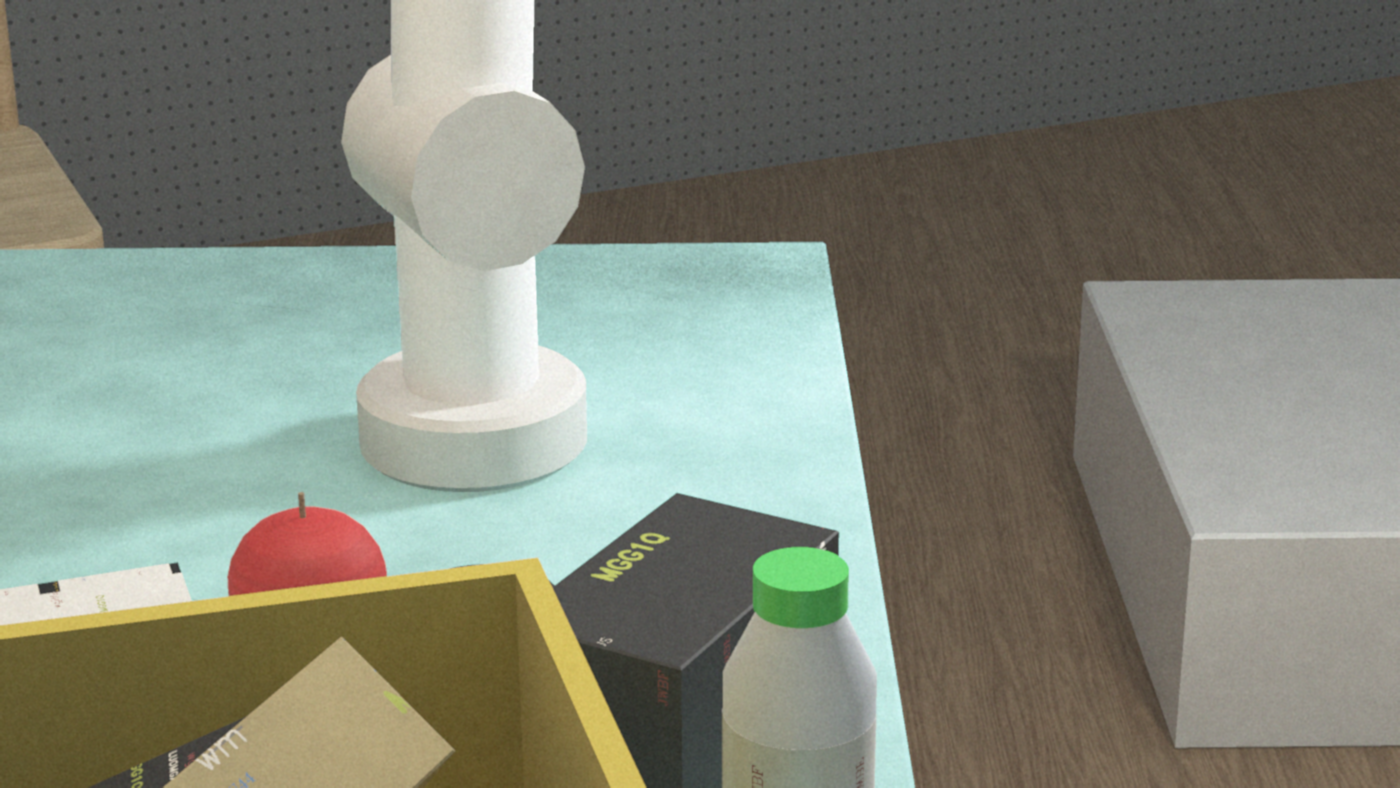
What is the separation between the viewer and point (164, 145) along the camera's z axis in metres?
3.650

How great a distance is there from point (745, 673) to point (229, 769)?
17.8 centimetres

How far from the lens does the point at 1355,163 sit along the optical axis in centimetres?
407.2

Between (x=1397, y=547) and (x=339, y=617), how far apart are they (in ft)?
5.646

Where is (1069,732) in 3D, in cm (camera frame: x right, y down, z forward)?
(35.9, 32.9, 244.8)

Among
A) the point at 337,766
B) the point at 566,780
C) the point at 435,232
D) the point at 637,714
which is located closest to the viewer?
the point at 337,766

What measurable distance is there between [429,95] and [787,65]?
2.974 metres

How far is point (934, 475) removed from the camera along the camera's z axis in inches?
117.73

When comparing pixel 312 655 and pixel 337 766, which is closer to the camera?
pixel 337 766

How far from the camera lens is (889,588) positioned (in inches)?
107.34

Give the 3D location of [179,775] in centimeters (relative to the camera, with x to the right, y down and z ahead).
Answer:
(-14.0, 10.2, 67.6)

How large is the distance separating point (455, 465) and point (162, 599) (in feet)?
0.493

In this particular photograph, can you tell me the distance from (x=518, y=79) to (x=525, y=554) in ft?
0.674

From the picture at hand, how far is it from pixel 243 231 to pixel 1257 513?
186.4 centimetres

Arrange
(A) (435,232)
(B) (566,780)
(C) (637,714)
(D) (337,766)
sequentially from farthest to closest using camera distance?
(A) (435,232)
(C) (637,714)
(B) (566,780)
(D) (337,766)

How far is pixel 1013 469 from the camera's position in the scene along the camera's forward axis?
3004 mm

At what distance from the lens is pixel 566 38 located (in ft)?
12.622

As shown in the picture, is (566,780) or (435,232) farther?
(435,232)

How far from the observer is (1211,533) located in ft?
7.640

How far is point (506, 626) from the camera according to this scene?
2.643 ft

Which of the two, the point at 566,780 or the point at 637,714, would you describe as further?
the point at 637,714

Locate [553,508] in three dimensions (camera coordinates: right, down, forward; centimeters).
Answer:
(-6.5, 5.1, 111.8)

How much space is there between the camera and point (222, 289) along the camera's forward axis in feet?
4.501
